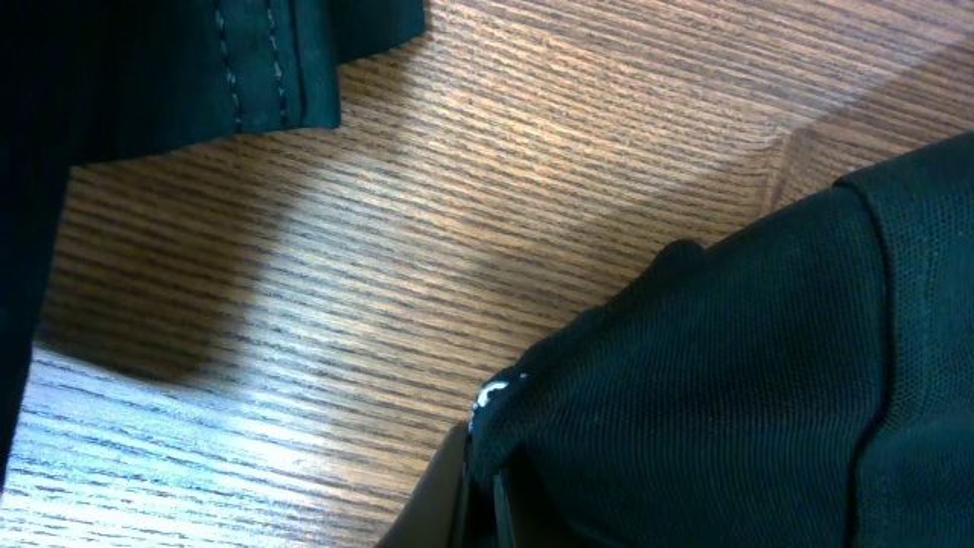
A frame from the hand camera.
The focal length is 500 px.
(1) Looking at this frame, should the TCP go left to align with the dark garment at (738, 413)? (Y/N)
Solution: N
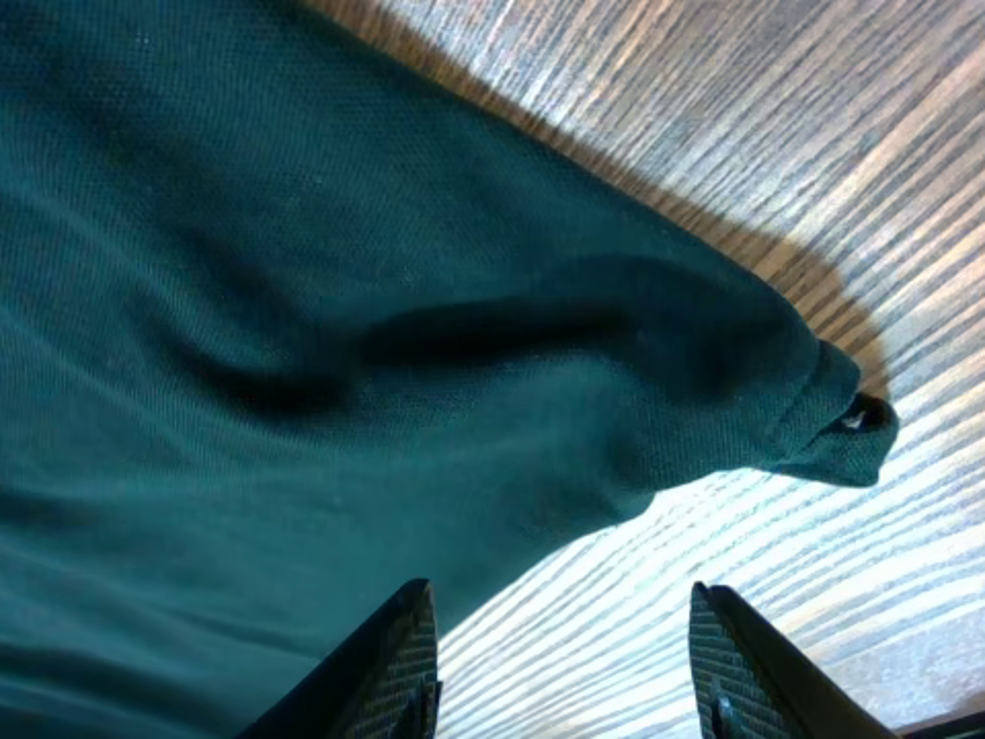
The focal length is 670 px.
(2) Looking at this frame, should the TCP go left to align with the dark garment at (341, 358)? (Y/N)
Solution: Y
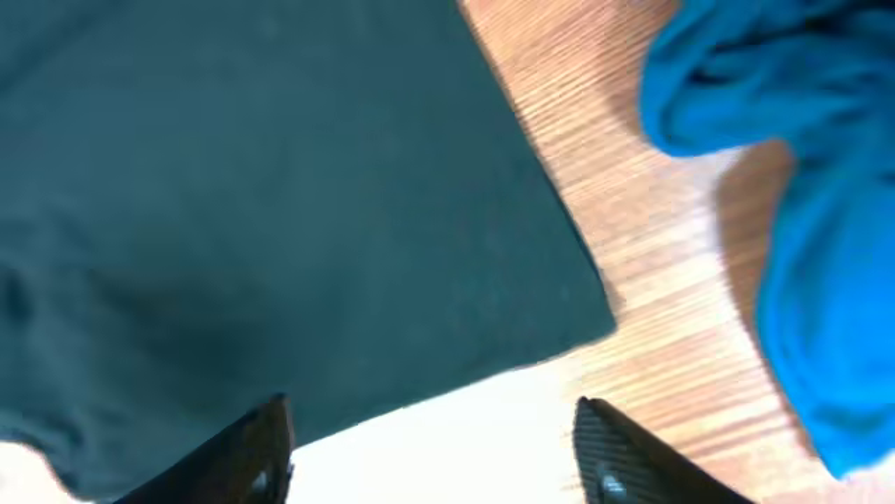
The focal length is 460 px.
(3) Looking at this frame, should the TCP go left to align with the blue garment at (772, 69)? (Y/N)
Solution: N
